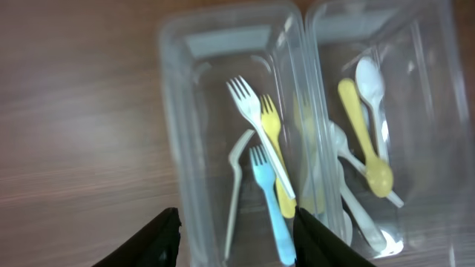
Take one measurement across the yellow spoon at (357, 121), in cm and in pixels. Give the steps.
True span ≈ 16.0 cm
Endpoints: (341, 81), (387, 195)
Apparent span = √((387 − 341)² + (195 − 81)²) = 123 px
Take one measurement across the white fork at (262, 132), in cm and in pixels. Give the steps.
True span ≈ 17.6 cm
Endpoints: (235, 78), (295, 197)
Apparent span = √((295 − 235)² + (197 − 78)²) = 133 px
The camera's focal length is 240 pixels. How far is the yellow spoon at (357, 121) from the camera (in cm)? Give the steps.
Depth = focal length × true span / apparent span = 240 × 16.0 / 123 = 31.2 cm
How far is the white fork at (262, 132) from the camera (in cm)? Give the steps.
Depth = focal length × true span / apparent span = 240 × 17.6 / 133 = 31.8 cm
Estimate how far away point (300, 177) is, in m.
0.320
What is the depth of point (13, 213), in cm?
31.3
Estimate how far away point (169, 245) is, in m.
0.083
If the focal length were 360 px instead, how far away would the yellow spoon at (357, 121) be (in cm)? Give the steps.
Depth = focal length × true span / apparent span = 360 × 16.0 / 123 = 46.8 cm
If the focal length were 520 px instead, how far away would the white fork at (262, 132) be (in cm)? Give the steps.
Depth = focal length × true span / apparent span = 520 × 17.6 / 133 = 68.8 cm
